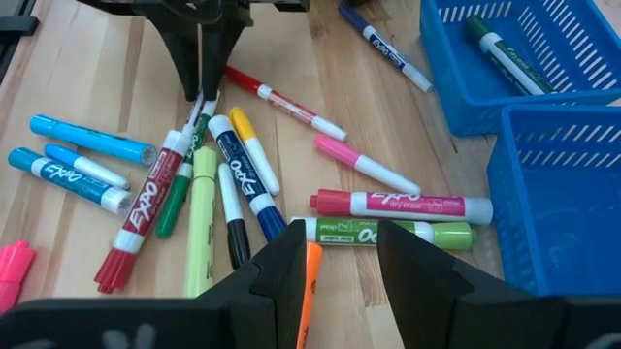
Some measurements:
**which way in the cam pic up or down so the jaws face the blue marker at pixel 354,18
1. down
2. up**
2

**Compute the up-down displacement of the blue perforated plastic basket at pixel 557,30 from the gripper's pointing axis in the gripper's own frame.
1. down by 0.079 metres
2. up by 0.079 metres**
2

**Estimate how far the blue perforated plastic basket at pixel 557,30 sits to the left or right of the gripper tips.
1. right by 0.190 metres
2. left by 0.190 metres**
1

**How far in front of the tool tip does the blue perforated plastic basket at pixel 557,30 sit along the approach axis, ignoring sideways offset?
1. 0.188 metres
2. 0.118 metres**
1

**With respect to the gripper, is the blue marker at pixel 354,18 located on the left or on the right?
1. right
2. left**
1

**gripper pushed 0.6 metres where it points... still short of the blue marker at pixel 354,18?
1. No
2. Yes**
1

